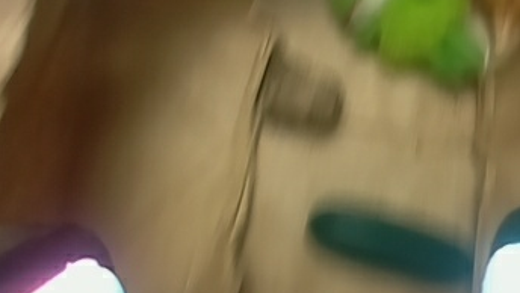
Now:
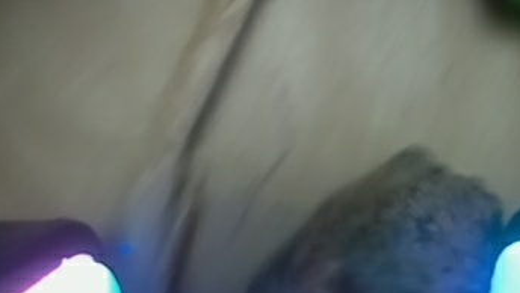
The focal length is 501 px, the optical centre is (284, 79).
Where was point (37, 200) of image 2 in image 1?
[183, 136]
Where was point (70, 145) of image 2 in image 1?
[192, 116]
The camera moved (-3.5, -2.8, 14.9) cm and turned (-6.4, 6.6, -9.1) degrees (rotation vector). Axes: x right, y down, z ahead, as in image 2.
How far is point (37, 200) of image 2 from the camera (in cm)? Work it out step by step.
Same point in image 1: (183, 136)
Lens distortion: too large to triangulate
Estimated depth ≈ 8.0 cm
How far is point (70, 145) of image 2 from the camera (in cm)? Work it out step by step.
Same point in image 1: (192, 116)
Lens distortion: small
Corrected for the turn = (192, 116) rotated by (6.4, -6.6, 9.1) degrees = (131, 40)
Shift in y = 40 − 145 = -105 px
Pixels from centre = 40 − 79 = -39 px
Depth = (focal length × move down − pixels from centre × move ahead) ÷ shift = (501 × (-2.8) − (-39) × 14.9) ÷ (-105) = (-1402.8 − (-581.1)) ÷ (-105) = -821.7 ÷ (-105) = 7.8 cm
